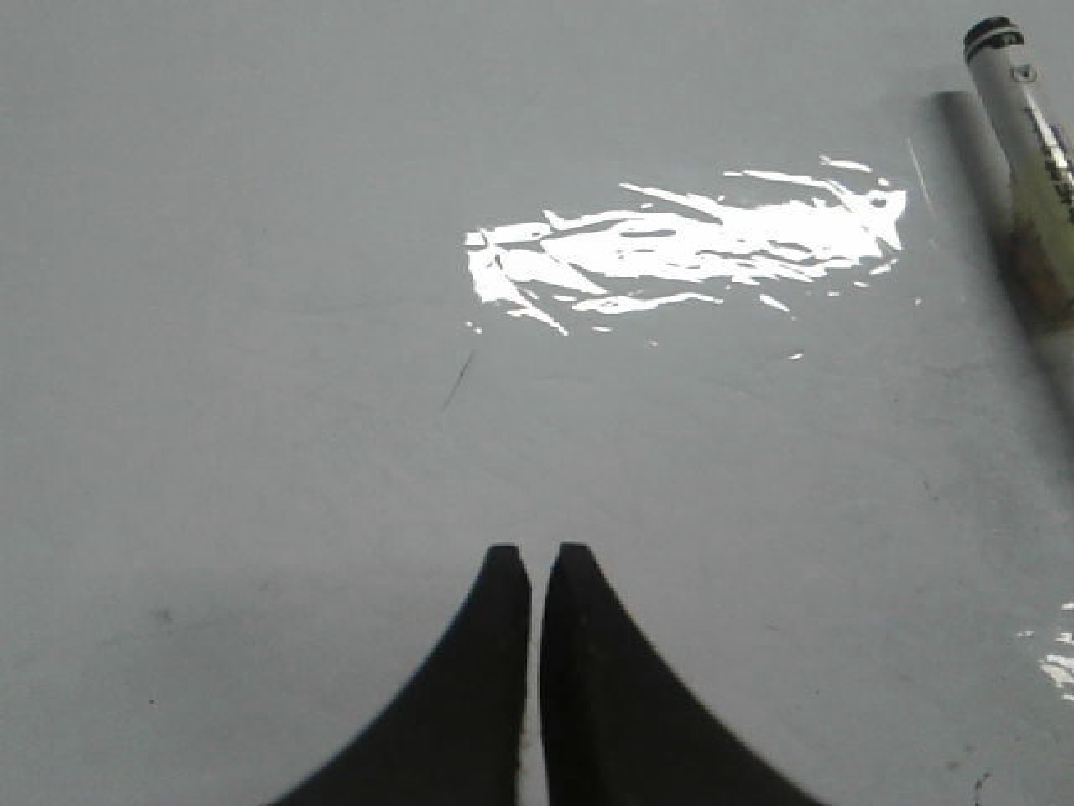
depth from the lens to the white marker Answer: Roughly 0.225 m.
